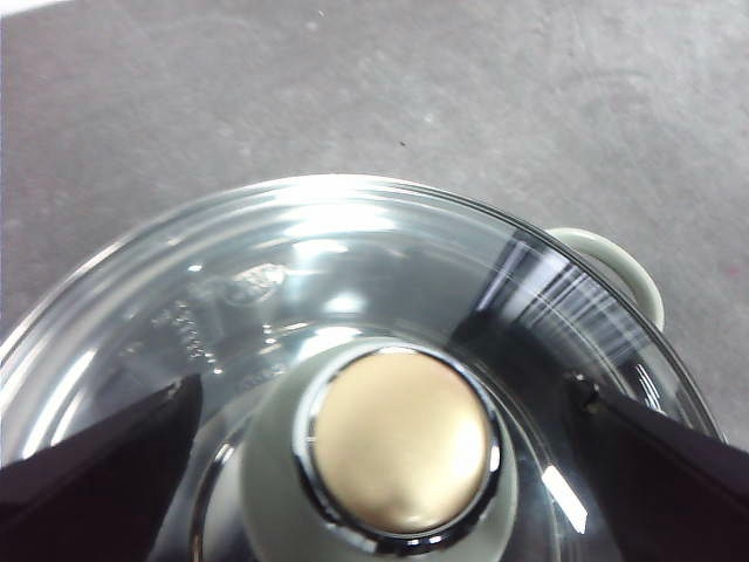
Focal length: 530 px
1. How far vertically does the knob at <404, 440> sit from the gripper's forward line, in the gripper's own frame? Tell me briefly.
About 3 mm down.
2. How far should the hand move laterally to line up with the knob at <404, 440>? Tell me briefly.
Roughly 5 mm to the right.
